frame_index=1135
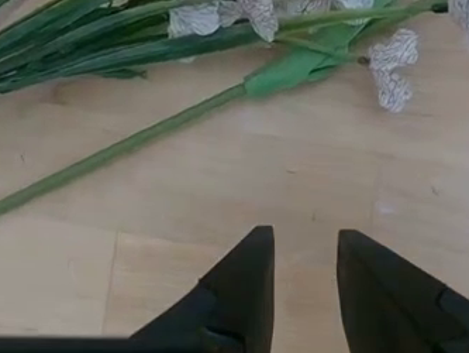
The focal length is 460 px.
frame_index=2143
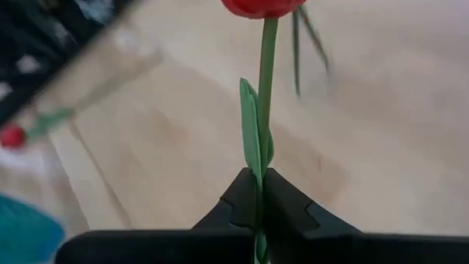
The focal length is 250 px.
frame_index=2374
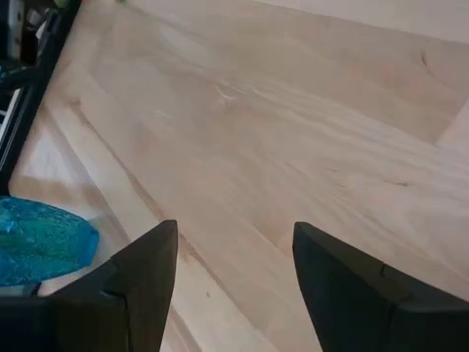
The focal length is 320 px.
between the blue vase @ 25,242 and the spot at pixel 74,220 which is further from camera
The spot at pixel 74,220.
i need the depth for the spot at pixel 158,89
31.3 cm.
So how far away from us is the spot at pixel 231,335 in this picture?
20.7 cm.
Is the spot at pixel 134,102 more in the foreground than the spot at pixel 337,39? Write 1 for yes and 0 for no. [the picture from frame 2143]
0
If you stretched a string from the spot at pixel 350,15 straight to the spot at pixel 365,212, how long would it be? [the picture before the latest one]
23.0 cm.
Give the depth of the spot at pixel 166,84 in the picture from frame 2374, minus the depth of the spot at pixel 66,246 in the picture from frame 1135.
11.7 cm.
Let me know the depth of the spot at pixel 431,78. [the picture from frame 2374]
16.6 cm.
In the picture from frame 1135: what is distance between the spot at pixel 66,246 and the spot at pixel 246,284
13.4 cm.
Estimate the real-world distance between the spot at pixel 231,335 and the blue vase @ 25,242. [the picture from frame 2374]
19.7 cm.
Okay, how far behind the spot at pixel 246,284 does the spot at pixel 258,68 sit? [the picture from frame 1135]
10.4 cm.
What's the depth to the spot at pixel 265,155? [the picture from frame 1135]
17.8 cm.
